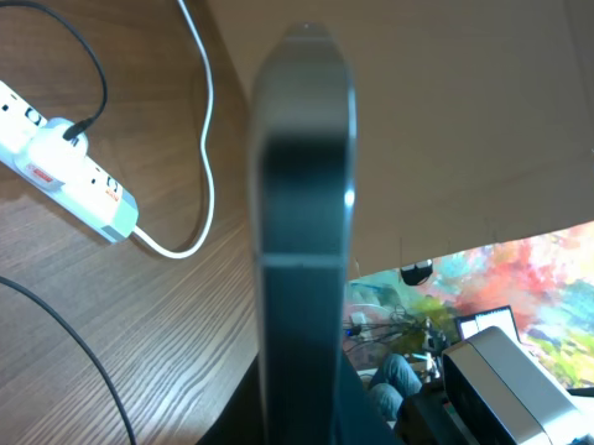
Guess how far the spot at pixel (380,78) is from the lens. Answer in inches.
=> Roughly 33.1in
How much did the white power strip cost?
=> I can't tell the price of the power strip from this photo.
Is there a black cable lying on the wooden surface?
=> Yes, a black cable runs across the wooden surface.
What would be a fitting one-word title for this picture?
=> Workspace
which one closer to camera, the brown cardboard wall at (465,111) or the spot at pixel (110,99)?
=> The spot at pixel (110,99)
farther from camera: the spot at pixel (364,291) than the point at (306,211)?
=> Yes
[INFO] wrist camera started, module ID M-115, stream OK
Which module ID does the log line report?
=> The log line reports module ID M-115.
